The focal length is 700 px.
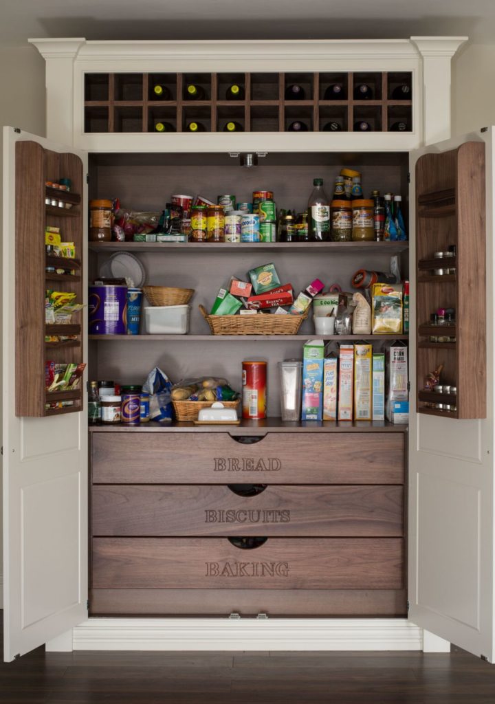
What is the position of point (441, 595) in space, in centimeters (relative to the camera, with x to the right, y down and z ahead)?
(76, 96, 273)

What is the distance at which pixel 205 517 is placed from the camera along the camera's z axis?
292 cm

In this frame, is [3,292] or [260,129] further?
[260,129]

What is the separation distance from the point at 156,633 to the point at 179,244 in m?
1.64

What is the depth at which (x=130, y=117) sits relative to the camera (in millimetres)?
3178

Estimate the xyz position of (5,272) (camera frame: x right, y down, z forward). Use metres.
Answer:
(-0.87, -0.28, 2.49)

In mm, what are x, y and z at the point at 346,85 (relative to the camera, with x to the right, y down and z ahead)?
(419, -1132, 2955)

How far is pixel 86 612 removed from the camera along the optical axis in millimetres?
2912

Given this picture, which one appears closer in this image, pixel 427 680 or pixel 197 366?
pixel 427 680

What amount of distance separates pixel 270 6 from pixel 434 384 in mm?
1664

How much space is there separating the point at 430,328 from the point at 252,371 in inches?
32.7

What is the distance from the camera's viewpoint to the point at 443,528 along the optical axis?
2721 mm

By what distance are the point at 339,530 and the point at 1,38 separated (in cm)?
269

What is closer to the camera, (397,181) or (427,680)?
(427,680)

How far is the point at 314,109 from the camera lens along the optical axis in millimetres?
2920

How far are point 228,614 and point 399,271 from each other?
1.69 meters

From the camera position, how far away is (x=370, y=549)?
9.56 feet

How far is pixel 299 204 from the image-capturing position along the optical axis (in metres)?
3.32

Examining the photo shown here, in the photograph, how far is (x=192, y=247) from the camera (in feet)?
9.92

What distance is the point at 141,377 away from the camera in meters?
3.35

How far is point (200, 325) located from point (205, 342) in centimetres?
9
